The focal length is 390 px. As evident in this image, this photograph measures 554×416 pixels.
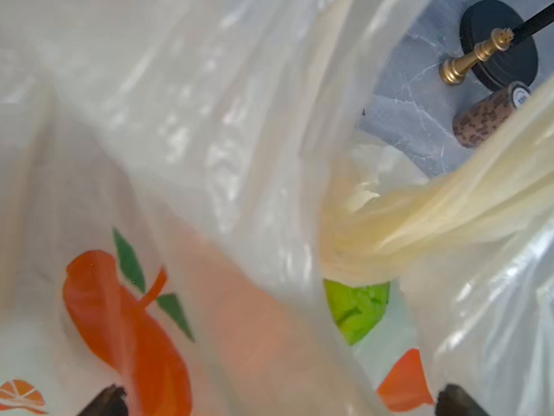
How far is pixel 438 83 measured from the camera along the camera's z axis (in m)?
0.425

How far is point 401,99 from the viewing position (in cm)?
40.1

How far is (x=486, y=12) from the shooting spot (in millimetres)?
457

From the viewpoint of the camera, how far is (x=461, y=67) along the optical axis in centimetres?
41.2

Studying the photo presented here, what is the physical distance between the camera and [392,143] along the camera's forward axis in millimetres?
385

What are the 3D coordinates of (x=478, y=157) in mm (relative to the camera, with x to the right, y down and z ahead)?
(53, -13, 102)

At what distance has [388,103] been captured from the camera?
1.291ft

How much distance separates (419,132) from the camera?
402mm

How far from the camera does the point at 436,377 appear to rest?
0.563ft

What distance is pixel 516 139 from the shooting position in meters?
0.097

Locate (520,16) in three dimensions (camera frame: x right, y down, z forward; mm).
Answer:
(309, -227, 478)
